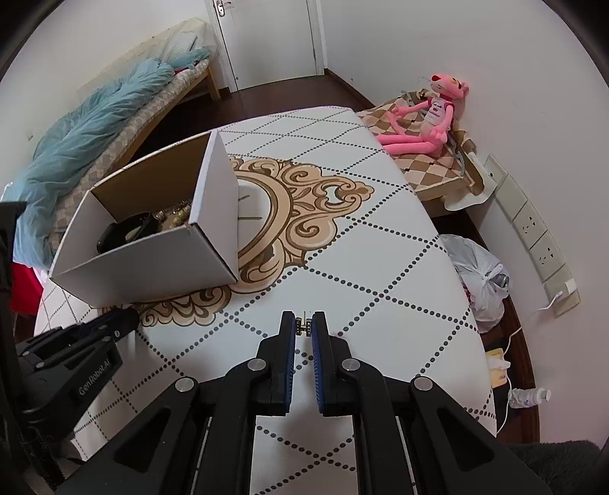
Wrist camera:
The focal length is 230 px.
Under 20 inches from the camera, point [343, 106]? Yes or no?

no

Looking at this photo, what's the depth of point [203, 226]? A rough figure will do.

5 inches

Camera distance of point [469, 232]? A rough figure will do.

24 inches

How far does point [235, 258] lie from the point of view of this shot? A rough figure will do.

7 inches

